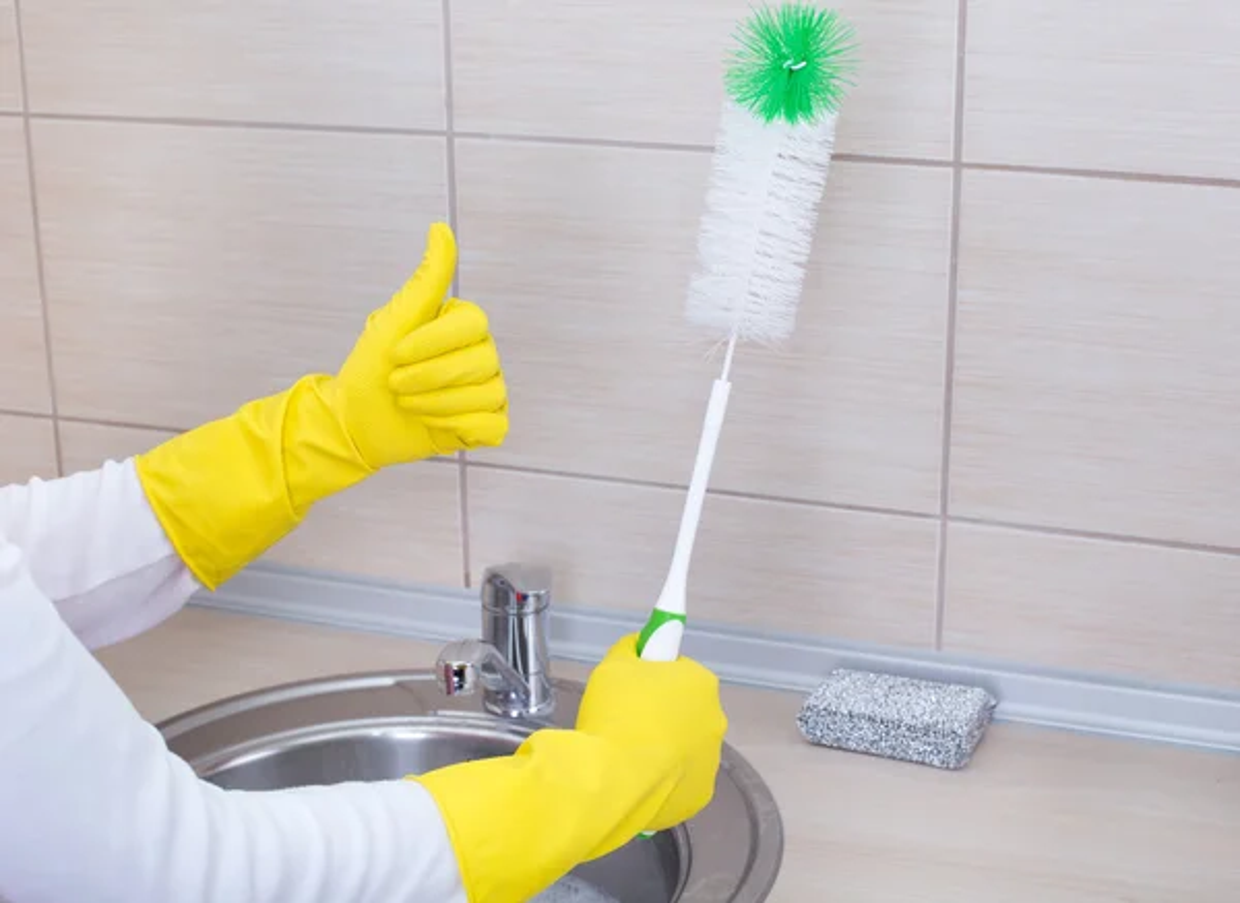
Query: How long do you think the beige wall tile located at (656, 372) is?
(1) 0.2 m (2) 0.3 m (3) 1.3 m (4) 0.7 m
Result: 2
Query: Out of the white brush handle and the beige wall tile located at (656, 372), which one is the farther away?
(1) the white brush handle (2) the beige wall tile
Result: 2
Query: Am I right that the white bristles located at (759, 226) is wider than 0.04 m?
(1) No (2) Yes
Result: 2
